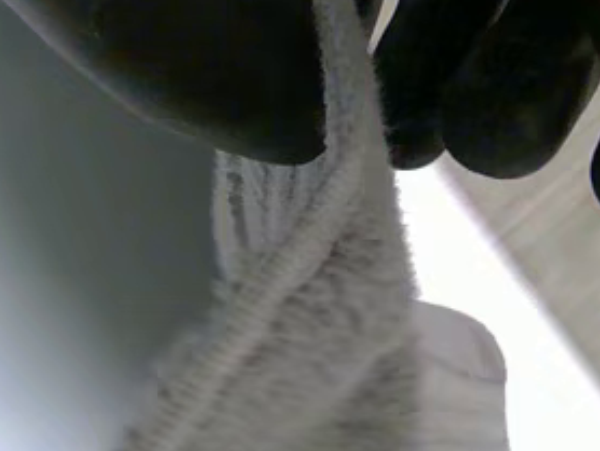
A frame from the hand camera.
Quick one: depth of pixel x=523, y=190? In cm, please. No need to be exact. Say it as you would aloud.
Sixty-six centimetres
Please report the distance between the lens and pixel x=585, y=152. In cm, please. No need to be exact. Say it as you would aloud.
Sixty-three centimetres
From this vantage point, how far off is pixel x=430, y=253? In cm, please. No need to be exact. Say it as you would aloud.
Sixty-one centimetres
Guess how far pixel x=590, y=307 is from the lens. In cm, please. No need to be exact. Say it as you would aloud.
Sixty-two centimetres
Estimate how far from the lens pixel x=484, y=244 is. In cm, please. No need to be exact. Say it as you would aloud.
Sixty-seven centimetres
